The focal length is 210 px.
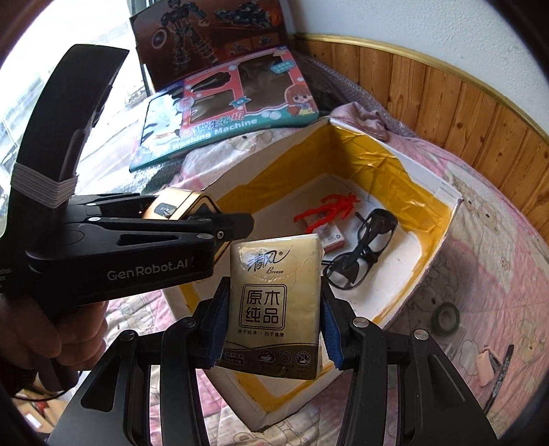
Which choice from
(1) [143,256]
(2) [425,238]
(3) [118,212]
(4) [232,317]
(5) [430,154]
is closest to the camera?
(1) [143,256]

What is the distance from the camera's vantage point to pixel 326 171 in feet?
1.18

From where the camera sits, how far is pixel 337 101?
0.51 m

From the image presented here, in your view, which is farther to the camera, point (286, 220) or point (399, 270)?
point (286, 220)

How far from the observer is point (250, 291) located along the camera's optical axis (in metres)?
0.10

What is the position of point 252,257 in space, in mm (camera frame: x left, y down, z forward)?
(10, 16, 110)

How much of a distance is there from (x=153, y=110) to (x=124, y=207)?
0.54 metres

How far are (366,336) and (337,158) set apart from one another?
312mm

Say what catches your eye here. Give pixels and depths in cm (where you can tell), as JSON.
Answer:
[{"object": "gold case", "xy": [178, 203], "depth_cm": 12.3}, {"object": "tape roll", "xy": [446, 317]}, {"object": "beige tissue pack", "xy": [274, 302], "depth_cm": 9.5}, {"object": "pink eraser", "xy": [487, 369]}, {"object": "black pen", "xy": [505, 369]}]

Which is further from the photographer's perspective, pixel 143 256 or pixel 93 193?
pixel 93 193

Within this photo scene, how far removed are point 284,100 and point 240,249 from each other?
16.81 inches

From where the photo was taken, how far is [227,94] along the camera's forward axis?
45.7cm

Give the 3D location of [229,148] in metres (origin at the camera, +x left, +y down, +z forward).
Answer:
(0.088, -0.165, 0.414)

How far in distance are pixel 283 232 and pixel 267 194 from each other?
0.199 ft

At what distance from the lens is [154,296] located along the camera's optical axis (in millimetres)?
284

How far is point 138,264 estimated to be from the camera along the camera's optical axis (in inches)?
2.50

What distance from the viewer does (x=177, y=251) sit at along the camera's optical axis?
0.07m

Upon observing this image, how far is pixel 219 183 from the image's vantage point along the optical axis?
23.9 cm
